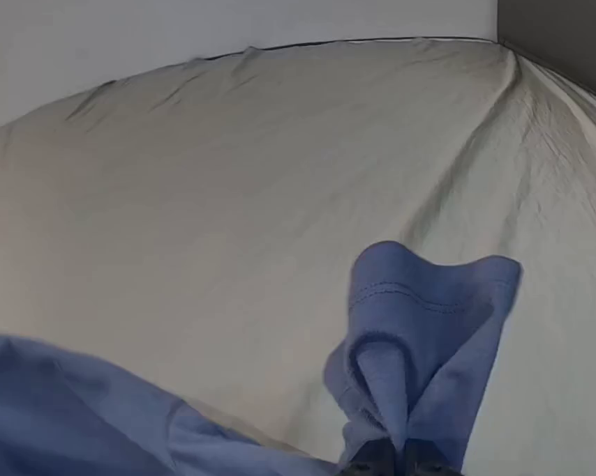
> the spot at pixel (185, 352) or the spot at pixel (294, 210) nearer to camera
I'd say the spot at pixel (185, 352).
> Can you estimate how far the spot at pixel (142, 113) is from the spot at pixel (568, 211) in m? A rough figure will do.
Looks like 0.88 m.
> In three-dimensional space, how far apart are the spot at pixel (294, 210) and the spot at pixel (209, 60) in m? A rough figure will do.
That's roughly 0.95 m.
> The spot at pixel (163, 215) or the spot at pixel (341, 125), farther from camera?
It's the spot at pixel (341, 125).
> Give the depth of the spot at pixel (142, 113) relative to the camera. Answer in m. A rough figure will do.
Around 0.88 m.
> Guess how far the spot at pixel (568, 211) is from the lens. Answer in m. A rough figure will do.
I'd estimate 0.39 m.
